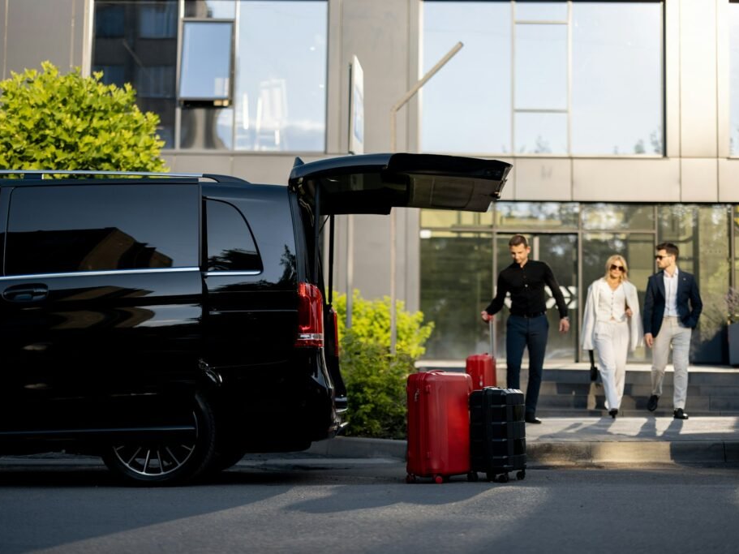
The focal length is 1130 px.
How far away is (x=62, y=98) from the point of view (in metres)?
14.6

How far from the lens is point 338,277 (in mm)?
19297

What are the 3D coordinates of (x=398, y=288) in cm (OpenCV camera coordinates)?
(50, 19, 1941)

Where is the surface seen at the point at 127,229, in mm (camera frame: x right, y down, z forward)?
(-1574, -312, 7392)

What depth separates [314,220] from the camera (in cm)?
804

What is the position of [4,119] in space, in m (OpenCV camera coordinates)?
(-4.62, -1.99, 14.37)

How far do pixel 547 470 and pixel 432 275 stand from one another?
10.9m

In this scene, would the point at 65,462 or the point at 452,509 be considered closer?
the point at 452,509

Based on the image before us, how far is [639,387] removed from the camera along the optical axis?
49.4 feet

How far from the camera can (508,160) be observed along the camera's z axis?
1961cm

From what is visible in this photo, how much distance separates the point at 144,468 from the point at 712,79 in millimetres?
15272

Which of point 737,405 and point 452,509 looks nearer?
point 452,509

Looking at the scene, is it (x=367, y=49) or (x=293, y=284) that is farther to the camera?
(x=367, y=49)

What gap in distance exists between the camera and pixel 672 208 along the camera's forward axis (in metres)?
19.9

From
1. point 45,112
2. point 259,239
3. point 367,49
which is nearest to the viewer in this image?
point 259,239

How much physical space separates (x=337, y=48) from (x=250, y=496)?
14.1 m

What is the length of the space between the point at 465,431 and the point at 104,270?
2708 mm

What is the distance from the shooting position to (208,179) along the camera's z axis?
7.67 m

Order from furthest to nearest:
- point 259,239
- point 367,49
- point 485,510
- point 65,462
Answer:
point 367,49
point 65,462
point 259,239
point 485,510

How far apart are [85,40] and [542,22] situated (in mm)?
8071

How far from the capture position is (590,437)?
10.4 meters

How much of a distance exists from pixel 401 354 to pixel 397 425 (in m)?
2.50

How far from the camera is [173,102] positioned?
19.7 m
